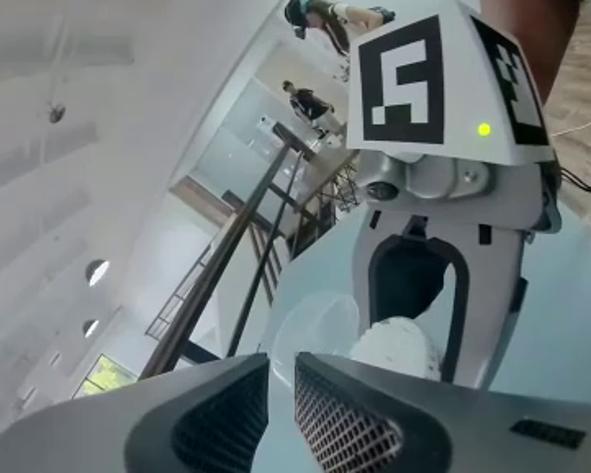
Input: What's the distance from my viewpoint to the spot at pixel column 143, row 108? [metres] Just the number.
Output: 3.20
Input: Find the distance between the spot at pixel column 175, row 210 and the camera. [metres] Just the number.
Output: 4.37
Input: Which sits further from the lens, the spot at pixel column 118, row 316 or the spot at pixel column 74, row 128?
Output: spot at pixel column 118, row 316
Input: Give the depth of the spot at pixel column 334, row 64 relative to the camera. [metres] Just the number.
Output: 4.11
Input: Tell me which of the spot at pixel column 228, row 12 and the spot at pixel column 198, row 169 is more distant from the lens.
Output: spot at pixel column 198, row 169
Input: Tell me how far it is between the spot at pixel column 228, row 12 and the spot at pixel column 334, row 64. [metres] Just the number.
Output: 2.26
